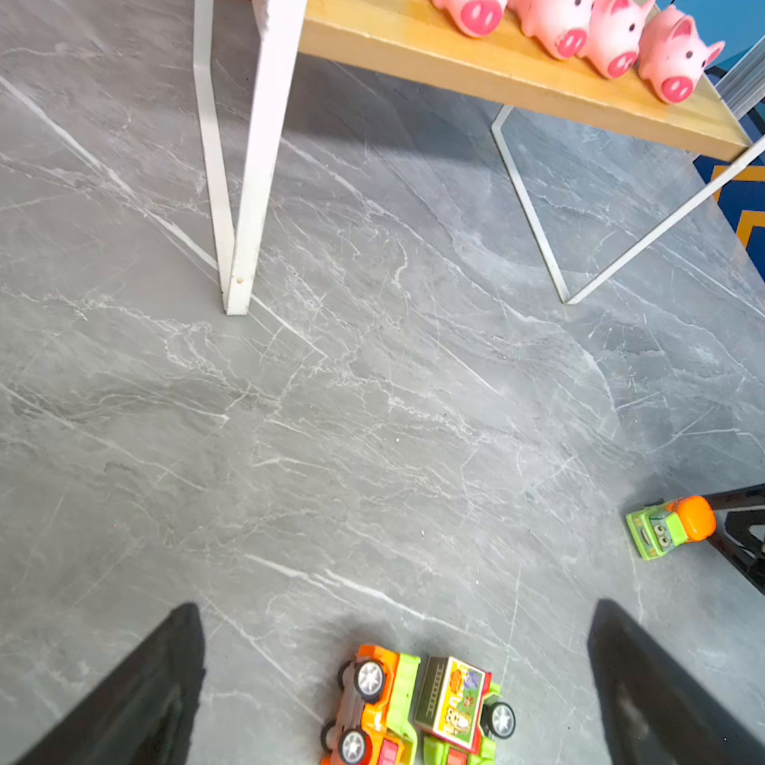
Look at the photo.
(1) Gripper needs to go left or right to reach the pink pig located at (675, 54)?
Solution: right
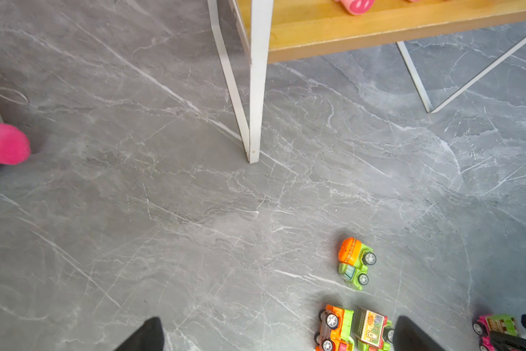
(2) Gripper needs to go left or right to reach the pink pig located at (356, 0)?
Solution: right
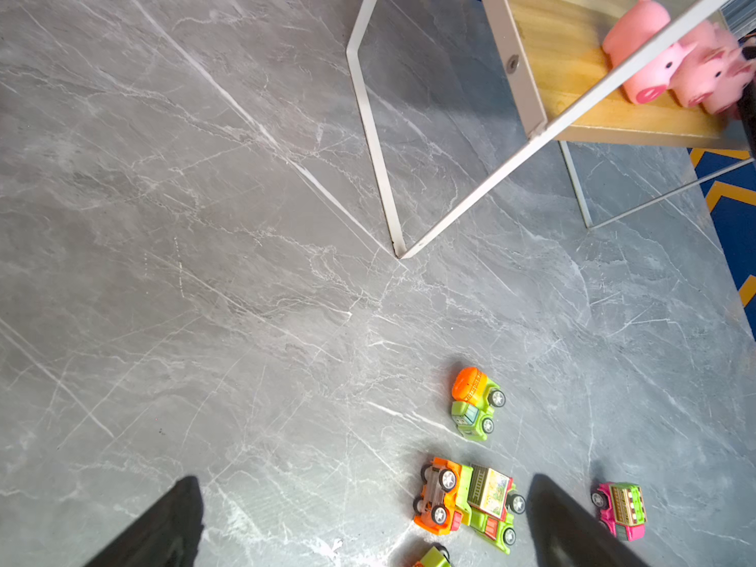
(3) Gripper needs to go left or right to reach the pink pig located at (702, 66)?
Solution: right
